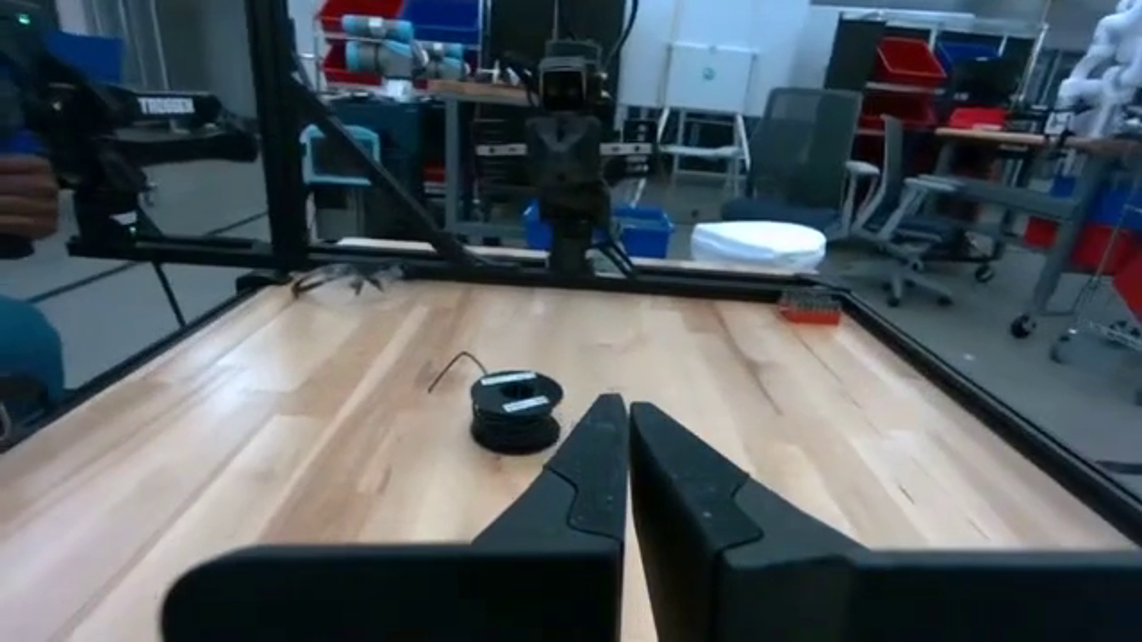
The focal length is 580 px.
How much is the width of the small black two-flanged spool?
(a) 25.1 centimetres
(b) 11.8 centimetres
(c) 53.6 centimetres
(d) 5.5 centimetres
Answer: (d) 5.5 centimetres
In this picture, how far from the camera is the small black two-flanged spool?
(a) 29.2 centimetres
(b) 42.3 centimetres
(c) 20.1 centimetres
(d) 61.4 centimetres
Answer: (b) 42.3 centimetres
